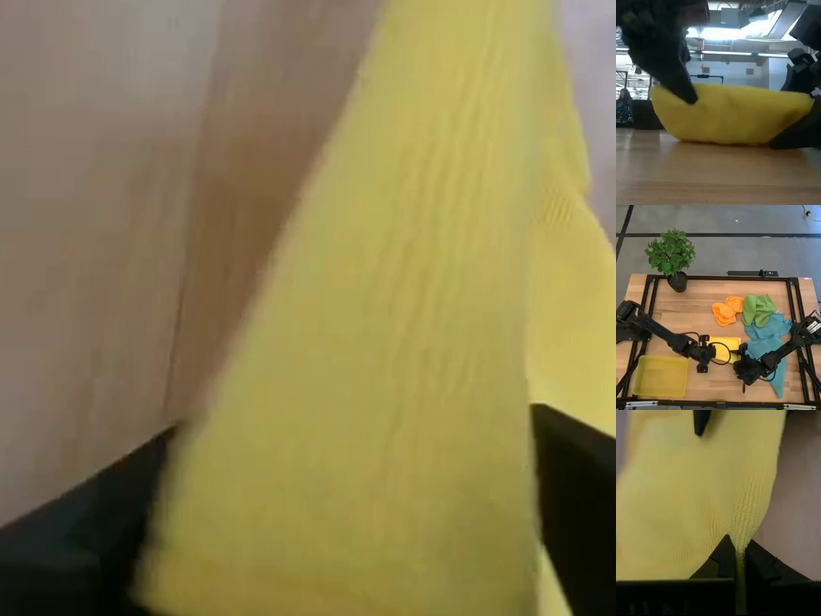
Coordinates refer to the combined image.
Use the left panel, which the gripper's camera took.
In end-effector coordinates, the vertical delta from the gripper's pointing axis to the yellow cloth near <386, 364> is 0.021 meters up.
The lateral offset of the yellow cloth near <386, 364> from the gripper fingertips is 0.003 meters to the left.
